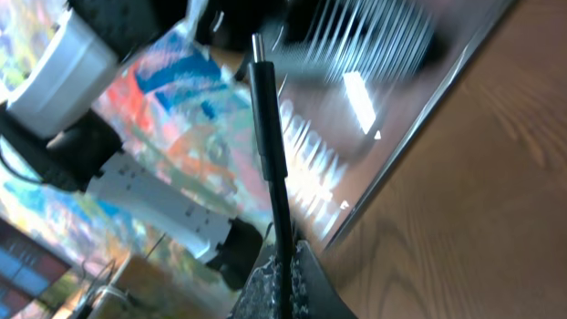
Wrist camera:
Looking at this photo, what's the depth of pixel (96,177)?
14.8 in
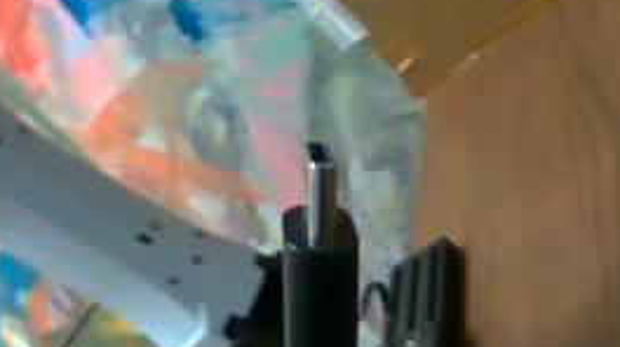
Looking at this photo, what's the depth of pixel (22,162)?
15.6 in
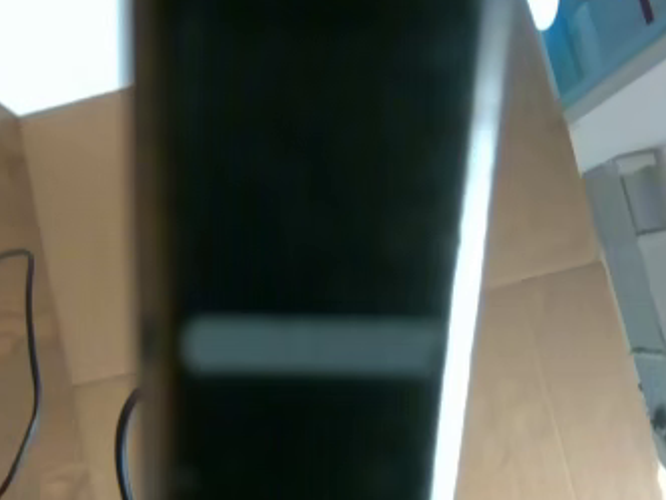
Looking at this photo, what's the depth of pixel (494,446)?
36.5 in
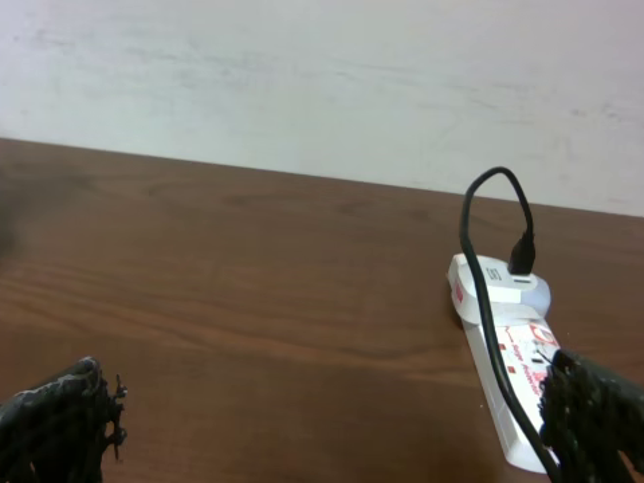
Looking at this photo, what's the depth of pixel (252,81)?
21.9 in
